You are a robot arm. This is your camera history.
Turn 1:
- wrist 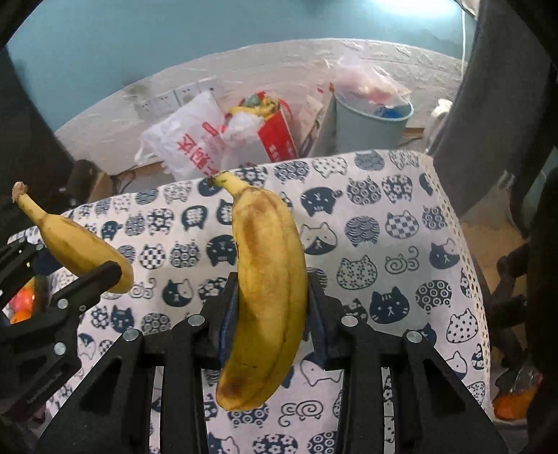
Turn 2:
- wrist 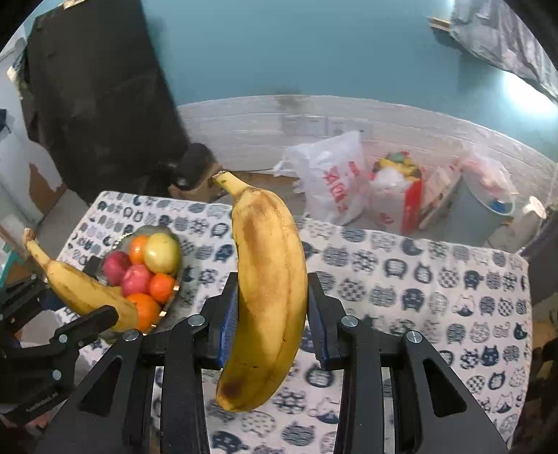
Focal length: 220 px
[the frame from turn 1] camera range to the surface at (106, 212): 10.7 in.
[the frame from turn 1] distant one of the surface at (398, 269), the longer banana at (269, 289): The surface at (398, 269).
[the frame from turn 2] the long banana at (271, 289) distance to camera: 3.8 in.
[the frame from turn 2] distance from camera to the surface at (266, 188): 39.2 in.
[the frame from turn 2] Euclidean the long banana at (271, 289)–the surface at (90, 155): 33.2 in.
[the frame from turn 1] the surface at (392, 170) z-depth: 9.7 in.
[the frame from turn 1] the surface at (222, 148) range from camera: 26.8 in.
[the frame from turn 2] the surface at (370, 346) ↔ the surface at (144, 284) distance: 13.3 in.
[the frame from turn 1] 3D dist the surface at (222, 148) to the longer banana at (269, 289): 26.6 in.
